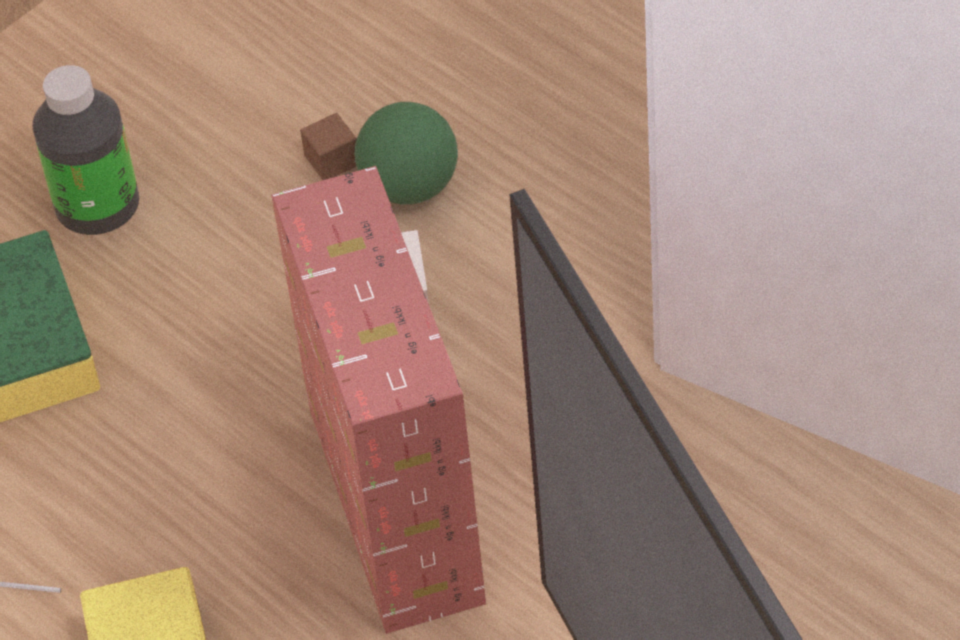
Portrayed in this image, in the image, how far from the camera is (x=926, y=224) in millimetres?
1602

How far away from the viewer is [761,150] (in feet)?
5.349

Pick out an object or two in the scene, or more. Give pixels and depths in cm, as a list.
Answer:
- box (382, 398): 158.1 cm
- ball (408, 151): 188.8 cm

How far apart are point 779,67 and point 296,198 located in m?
0.287

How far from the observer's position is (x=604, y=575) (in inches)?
59.35

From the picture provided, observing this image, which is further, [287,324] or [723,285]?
[287,324]

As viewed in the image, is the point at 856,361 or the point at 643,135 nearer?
the point at 856,361

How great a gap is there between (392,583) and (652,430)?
0.416 metres

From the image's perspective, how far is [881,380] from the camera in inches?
68.07

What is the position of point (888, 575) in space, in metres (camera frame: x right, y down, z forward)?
(0.239, 0.149, 1.740)

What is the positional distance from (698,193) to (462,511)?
22.5 cm

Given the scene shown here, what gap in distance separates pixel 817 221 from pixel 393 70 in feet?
1.483

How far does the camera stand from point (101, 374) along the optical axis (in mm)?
1867

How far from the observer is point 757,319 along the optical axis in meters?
1.749

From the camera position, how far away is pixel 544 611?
1.739 m

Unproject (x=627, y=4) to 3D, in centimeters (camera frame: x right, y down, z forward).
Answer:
(10.1, -21.6, 203.7)

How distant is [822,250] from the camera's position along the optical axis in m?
1.668

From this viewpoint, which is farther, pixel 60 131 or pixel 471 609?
pixel 60 131
